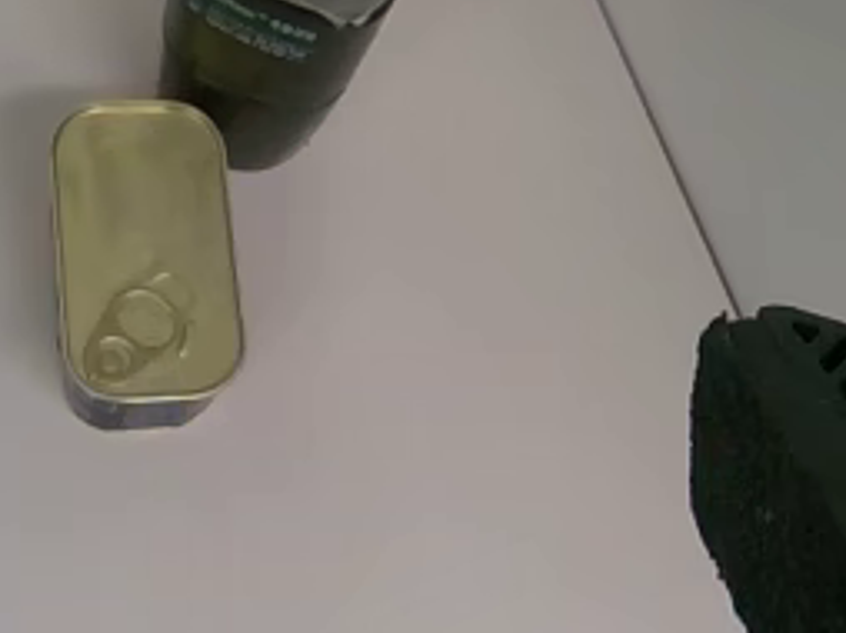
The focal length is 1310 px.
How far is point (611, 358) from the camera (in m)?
0.495
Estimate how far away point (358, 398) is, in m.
0.463
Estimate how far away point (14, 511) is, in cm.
41.8
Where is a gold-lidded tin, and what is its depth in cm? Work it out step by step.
Location: (151, 318)
Edge pixels: (56, 268), (232, 258)
Apparent span = sqrt((232 - 56)^2 + (268 - 258)^2) = 176 px
Actual span: about 5.5 cm
Depth = focal length * actual span / apparent span = 1310 * 5.5 / 176 = 40.9 cm
